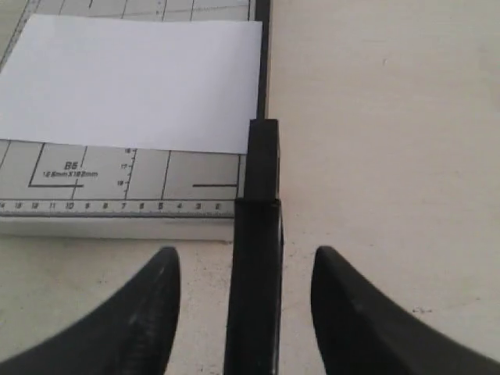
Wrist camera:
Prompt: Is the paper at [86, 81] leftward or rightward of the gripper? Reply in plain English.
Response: The paper at [86, 81] is positioned to the gripper's left.

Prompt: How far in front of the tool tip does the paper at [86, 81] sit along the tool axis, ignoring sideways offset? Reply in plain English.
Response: Along the tool axis, the paper at [86, 81] sits beyond the tool tip by 0.16 meters.

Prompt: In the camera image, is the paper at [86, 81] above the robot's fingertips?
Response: Yes.

